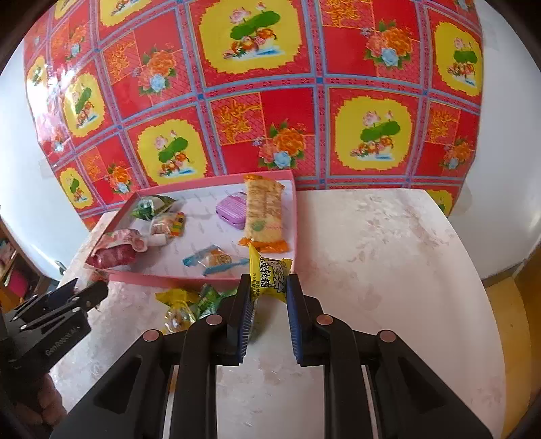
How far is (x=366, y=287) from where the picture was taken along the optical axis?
174 millimetres

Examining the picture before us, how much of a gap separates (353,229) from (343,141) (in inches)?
4.64

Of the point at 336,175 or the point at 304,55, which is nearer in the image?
the point at 304,55

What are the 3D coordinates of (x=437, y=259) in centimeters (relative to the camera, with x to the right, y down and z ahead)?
(18.2, 3.7, 17.2)

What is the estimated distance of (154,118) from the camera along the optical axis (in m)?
0.231

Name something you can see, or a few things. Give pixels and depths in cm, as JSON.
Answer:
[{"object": "small yellow candy", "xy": [268, 275], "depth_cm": 11.3}, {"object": "pale flowered tablecloth", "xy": [388, 253], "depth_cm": 19.3}]

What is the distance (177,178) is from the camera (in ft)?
0.993

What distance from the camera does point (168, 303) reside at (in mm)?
168

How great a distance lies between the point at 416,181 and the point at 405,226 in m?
0.123

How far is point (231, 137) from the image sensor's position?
25.6 cm

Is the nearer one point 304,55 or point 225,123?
point 304,55

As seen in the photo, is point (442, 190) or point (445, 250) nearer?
point (445, 250)

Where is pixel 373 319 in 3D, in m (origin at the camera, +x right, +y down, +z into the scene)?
(0.088, 0.080, 0.150)

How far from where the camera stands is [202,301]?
0.154 meters

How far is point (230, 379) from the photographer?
130mm

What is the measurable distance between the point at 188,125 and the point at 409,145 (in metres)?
0.313

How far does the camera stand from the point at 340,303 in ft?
0.552
